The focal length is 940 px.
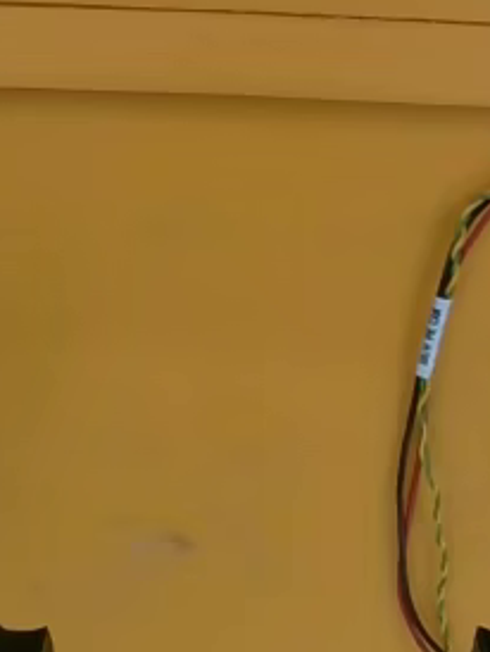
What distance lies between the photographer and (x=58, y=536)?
0.943ft

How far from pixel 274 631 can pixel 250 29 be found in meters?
0.20

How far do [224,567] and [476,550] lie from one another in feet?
0.25

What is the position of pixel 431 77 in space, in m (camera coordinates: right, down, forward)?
(0.034, -0.046, 0.168)

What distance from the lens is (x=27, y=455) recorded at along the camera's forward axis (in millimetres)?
276

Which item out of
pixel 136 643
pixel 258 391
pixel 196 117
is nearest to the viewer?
pixel 196 117

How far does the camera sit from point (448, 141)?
238 millimetres

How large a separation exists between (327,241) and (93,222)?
0.203 feet

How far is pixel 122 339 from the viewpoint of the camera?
0.26 m

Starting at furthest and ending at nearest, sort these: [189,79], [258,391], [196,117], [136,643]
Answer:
1. [136,643]
2. [258,391]
3. [196,117]
4. [189,79]

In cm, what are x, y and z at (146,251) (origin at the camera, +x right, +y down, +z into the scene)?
(-2.6, -2.0, 25.1)

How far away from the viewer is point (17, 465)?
27.7 cm

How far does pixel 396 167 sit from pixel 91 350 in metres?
0.10

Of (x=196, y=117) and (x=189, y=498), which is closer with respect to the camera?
(x=196, y=117)

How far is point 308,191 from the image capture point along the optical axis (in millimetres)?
244

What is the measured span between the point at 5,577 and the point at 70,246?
10.8 centimetres

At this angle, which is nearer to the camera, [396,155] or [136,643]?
[396,155]

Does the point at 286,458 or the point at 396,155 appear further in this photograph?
the point at 286,458

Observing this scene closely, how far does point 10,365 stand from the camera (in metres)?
0.27

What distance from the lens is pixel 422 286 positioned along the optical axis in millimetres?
254

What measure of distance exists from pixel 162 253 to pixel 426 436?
0.09m

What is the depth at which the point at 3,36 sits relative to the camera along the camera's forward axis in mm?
167

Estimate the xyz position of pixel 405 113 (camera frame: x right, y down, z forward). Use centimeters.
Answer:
(4.1, -5.4, 23.5)
